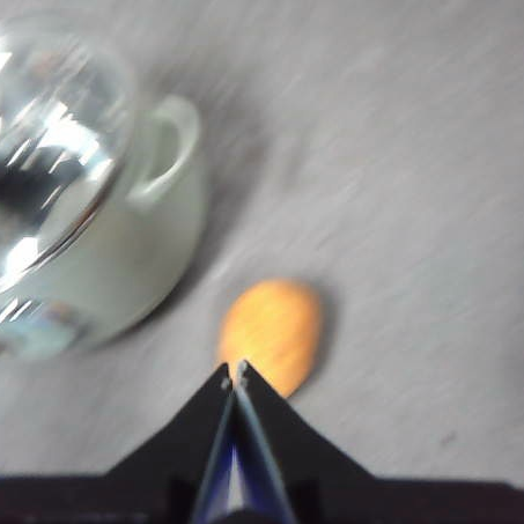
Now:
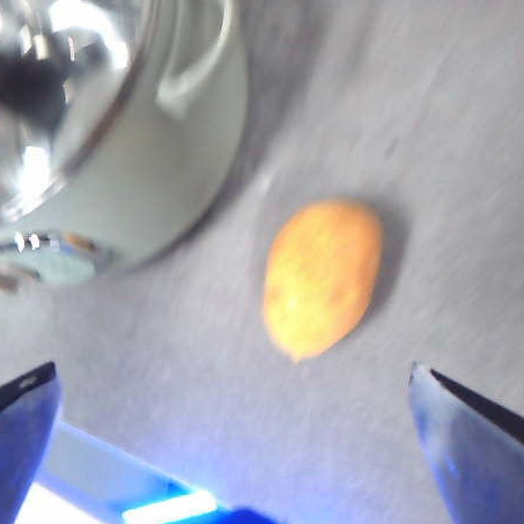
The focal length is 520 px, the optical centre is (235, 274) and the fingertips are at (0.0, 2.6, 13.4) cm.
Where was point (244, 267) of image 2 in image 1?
[203, 342]
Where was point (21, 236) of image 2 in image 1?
[12, 303]
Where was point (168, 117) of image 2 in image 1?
[137, 215]
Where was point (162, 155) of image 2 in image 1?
[133, 242]
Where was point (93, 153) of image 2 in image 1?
[74, 239]
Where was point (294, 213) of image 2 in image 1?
[245, 294]
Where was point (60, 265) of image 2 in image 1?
[44, 332]
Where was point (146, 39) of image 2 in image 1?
[125, 152]
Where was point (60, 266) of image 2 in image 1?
[44, 333]
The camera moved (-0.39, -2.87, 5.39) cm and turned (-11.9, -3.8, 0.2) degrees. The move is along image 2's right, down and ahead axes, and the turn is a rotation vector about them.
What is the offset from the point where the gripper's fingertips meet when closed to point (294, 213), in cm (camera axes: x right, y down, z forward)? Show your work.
Same point in image 1: (245, 294)
Lens distortion: small
Corrected for the turn = (245, 294) rotated by (11.9, 3.8, -0.2) degrees = (280, 185)
Disparity in y = 185 - 213 = -28 px
Pixels from centre = 185 - 274 = -89 px
Depth = (focal length · move down - pixels from centre · move ahead) / disparity = (520 · (-2.87) - (-89) · 5.39) / (-28) = (-1492.4 - (-479.71)) / (-28) = -1012.69 / (-28) = 36.2 cm
Right of the camera = (x - centre x) · depth / focal length = (294 - 235) · 36.2 / 520 = 4.1 cm
Down from the camera = (y - centre y) · depth / focal length = (213 - 274) · 36.2 / 520 = -4.2 cm
From the fingertips = (right, down, depth) - fingertips = (4.1, -4.2, 36.2) - (0.0, 2.6, 13.4) = (4.1, -6.8, 22.8) cm
Would closing now pinch that exact spot? no
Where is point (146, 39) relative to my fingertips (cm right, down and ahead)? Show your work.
Same point in image 1: (125, 152)
Lens distortion: small
Corrected for the turn = (125, 152) rotated by (11.9, 3.8, -0.2) degrees = (153, 33)
Disparity in x = 153 - 146 = 7 px, too small to triangulate
Depth by eye ≈ 25.2 cm
Right of the camera = (x - centre x) · depth / focal length = (146 - 235) · 25.2 / 520 = -4.3 cm
Down from the camera = (y - centre y) · depth / focal length = (39 - 274) · 25.2 / 520 = -11.4 cm
From the fingertips = (right, down, depth) - fingertips = (-4.3, -11.4, 25.2) - (0.0, 2.6, 13.4) = (-4.3, -14.0, 11.8) cm
Would closing now pinch that exact spot? no
